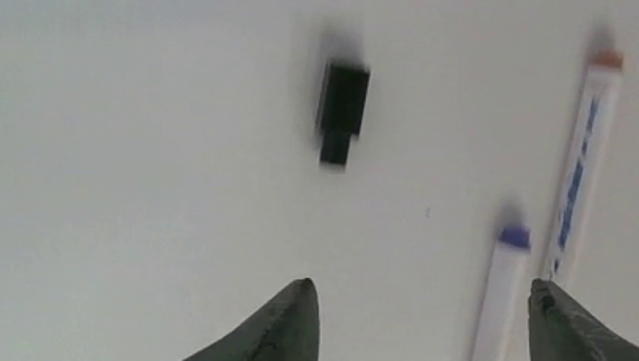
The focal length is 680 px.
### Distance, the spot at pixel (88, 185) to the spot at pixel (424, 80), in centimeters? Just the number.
11.1

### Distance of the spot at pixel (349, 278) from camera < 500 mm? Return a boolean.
True

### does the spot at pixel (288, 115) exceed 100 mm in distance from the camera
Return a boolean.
True

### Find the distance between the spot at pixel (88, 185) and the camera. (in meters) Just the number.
0.219

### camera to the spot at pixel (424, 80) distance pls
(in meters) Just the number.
0.226

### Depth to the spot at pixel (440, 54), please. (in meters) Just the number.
0.226

